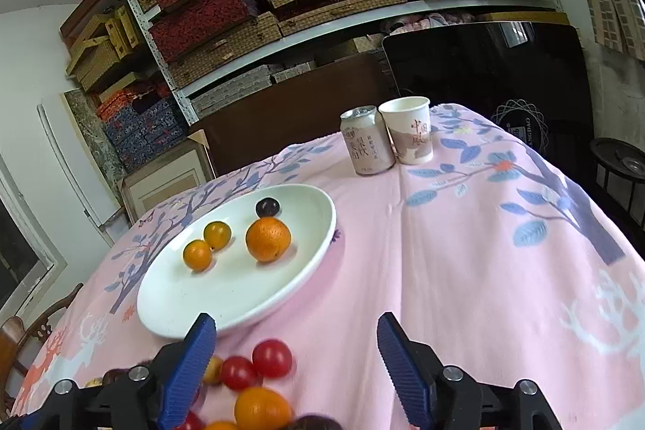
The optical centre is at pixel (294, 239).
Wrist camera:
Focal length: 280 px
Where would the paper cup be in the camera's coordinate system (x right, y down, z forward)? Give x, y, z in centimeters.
[13.9, -16.3, 31.4]

